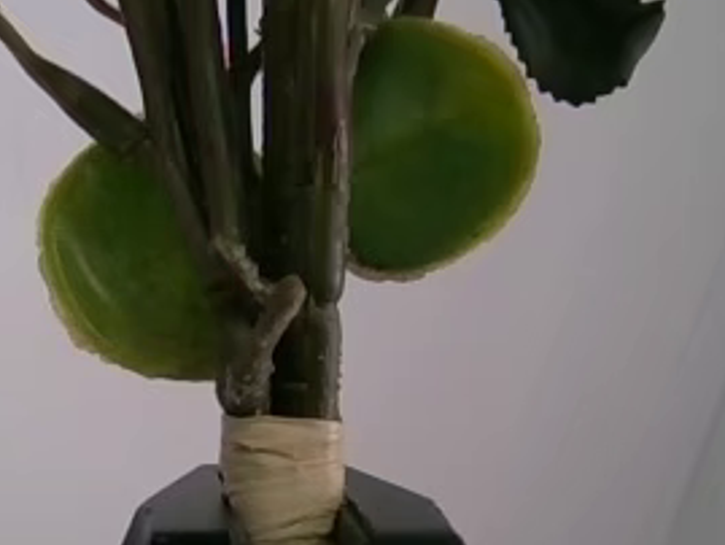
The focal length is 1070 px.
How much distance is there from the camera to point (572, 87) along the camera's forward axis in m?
0.112

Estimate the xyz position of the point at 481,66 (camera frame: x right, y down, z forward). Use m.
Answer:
(0.010, -0.018, 0.102)

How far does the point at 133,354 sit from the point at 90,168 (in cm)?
1.7

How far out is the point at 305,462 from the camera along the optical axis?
8.4cm

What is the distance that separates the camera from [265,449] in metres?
0.084

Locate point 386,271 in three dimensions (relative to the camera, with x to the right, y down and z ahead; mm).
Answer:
(2, 0, 102)

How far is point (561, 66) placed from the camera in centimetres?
11.2

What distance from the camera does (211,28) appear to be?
9.2 centimetres

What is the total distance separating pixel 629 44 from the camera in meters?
0.111

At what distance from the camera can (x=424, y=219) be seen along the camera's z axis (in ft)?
0.329

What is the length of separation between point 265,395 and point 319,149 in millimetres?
20

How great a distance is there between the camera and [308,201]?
0.087 meters

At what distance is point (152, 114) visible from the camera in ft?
0.301

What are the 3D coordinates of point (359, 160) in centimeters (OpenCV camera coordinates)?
(-0.1, -1.0, 9.8)
